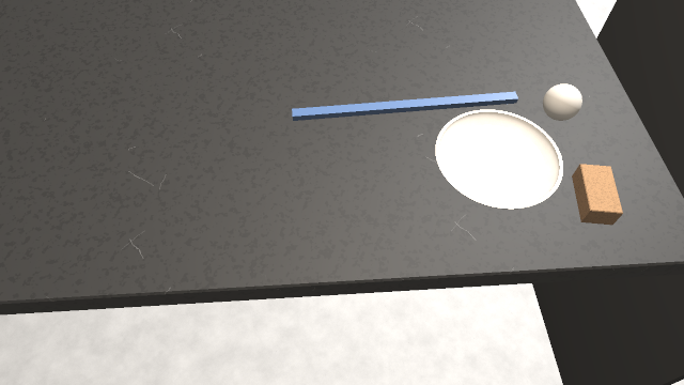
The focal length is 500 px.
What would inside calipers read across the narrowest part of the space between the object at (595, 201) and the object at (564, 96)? 2.8 in
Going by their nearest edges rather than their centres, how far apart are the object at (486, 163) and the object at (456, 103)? 0.7 in
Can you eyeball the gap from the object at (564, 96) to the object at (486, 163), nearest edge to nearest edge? 0.9 in
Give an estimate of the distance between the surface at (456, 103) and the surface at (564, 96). 4.7 in
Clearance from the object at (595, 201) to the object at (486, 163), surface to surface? 0.5 in
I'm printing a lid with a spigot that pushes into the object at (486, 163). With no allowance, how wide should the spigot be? 5.2 in
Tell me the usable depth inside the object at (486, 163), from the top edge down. 0.4 in
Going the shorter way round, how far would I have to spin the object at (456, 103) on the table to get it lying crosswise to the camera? 7°
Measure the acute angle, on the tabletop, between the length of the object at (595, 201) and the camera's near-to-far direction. 5°
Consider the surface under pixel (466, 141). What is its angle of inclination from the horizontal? 0°
